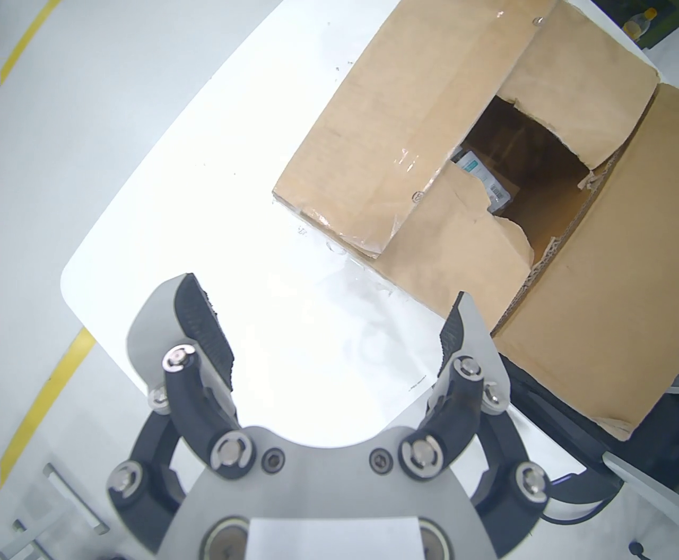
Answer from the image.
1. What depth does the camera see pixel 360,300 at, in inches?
15.4 in
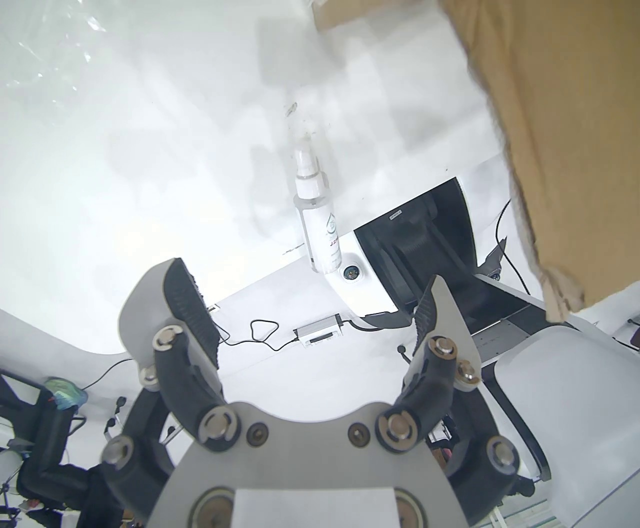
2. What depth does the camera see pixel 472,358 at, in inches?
3.4 in
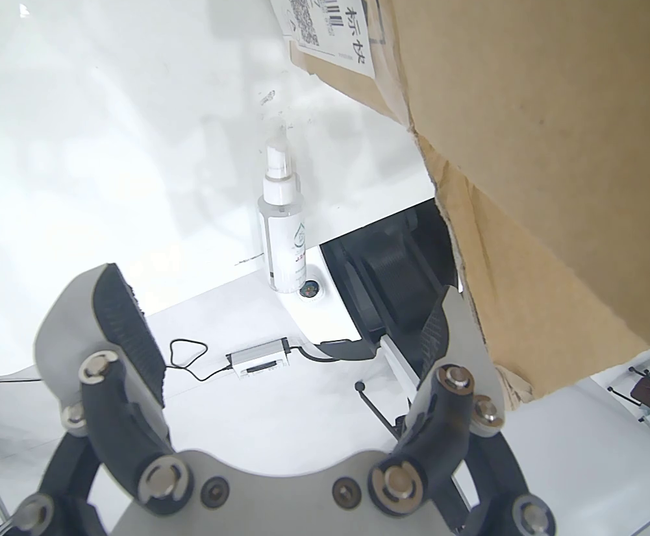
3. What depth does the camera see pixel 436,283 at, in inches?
31.5 in
